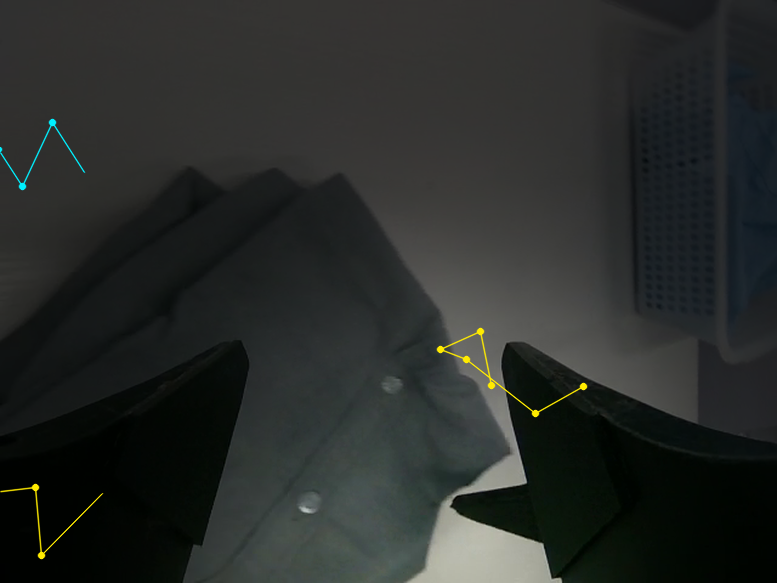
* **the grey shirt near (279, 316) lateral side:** left
